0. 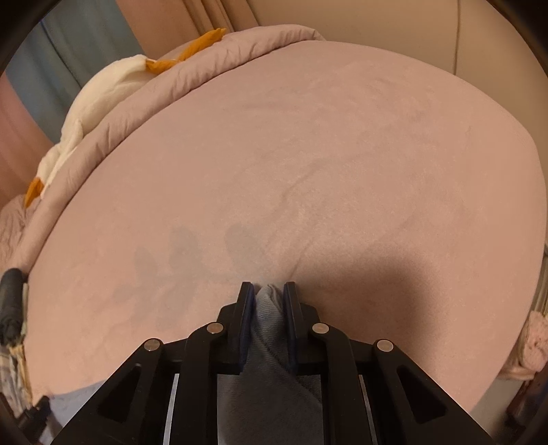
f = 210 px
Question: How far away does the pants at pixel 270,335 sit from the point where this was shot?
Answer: 9.9 centimetres

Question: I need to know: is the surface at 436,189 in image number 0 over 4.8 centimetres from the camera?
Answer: Yes

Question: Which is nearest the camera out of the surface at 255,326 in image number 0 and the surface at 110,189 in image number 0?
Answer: The surface at 255,326 in image number 0

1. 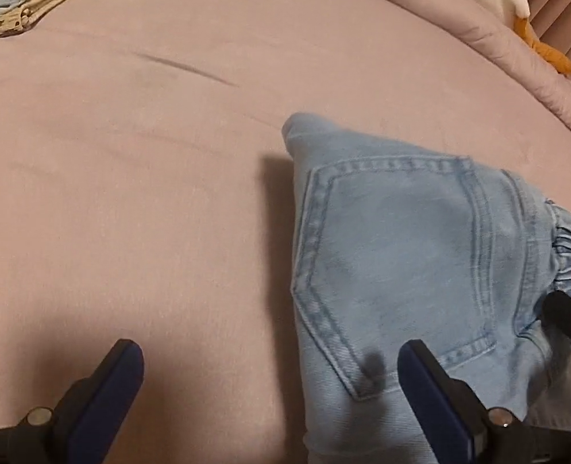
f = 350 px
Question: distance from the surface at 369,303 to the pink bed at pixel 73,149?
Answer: 17.0 centimetres

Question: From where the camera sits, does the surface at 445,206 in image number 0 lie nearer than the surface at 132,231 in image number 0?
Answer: Yes

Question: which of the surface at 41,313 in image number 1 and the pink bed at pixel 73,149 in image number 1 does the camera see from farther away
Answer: The pink bed at pixel 73,149 in image number 1

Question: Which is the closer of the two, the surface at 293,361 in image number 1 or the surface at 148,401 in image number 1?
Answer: The surface at 148,401 in image number 1

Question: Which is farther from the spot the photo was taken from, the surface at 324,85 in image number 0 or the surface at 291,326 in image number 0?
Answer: The surface at 324,85 in image number 0

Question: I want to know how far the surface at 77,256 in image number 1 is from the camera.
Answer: 14.0 centimetres

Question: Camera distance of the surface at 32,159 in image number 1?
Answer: 15.3 centimetres

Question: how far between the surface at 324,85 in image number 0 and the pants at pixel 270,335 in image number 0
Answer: 28.8 centimetres

